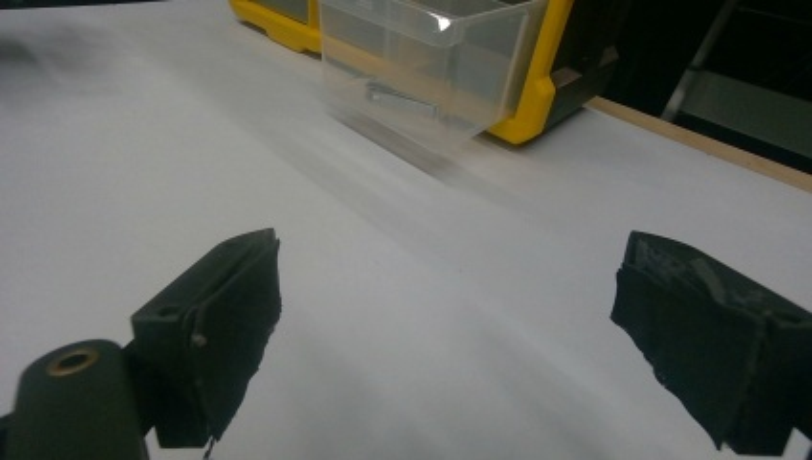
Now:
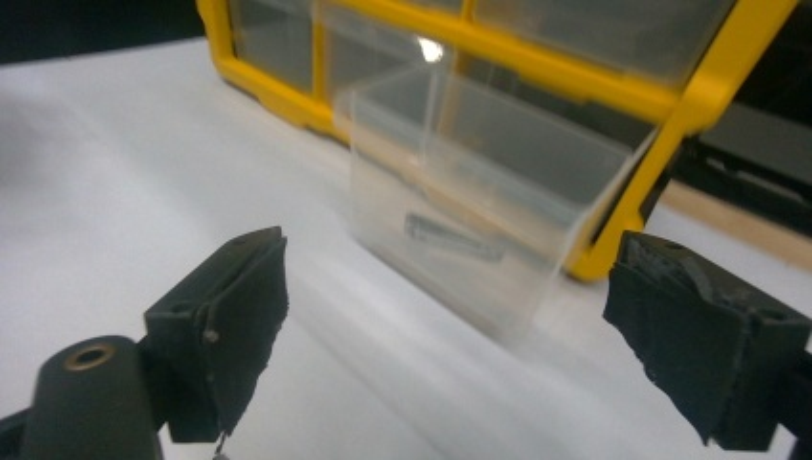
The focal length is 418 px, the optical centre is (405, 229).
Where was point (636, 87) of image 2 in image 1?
out of view
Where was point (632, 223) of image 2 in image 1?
[544, 86]
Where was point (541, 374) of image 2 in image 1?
[464, 194]
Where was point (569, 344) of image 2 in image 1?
[493, 181]
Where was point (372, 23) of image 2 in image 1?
out of view
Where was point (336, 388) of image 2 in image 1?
[302, 189]
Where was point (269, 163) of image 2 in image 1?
[270, 71]
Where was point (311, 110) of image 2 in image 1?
[306, 33]
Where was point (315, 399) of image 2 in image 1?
[285, 193]
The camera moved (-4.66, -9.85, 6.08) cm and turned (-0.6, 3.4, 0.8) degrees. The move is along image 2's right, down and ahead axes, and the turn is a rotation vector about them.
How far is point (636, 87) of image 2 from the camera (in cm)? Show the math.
Match in image 1: out of view, so can't triangulate
Depth by eye ≈ 19.6 cm
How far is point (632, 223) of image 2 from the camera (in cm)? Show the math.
Match in image 1: (544, 86)
Lens distortion: small
With the camera's turn undone = (544, 86) rotated by (0.6, -3.4, -0.8) degrees = (515, 82)
Parallax in y = 82 - 223 = -141 px
Pixels from centre = 82 - 229 = -147 px
Depth = (focal length · move down - pixels from centre · move ahead) / parallax = (418 · (-9.85) - (-147) · 6.08) / (-141) = (-4117.3 - (-893.76)) / (-141) = -3223.54 / (-141) = 22.9 cm
